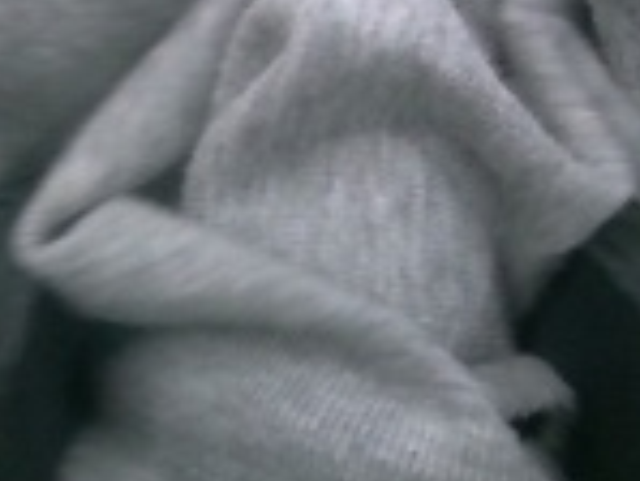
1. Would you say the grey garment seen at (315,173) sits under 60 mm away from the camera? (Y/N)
N
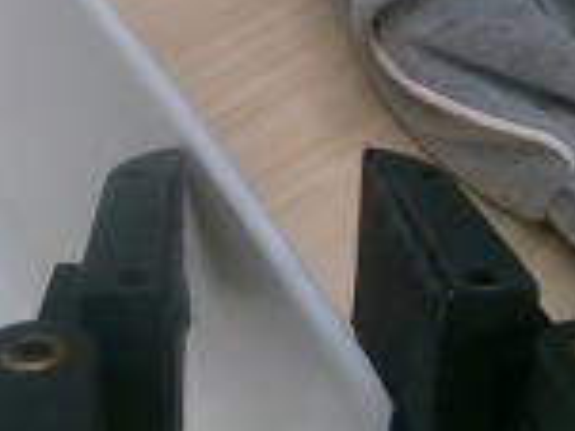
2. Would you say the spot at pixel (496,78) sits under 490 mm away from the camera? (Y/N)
Y
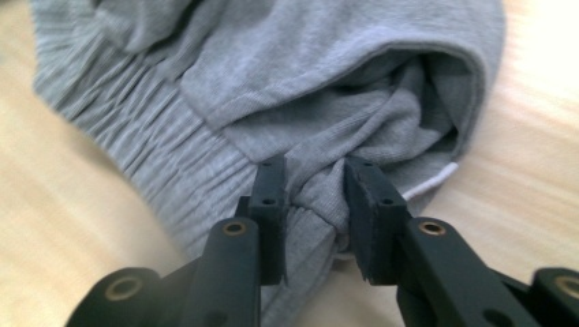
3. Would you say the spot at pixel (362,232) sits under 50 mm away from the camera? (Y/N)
N
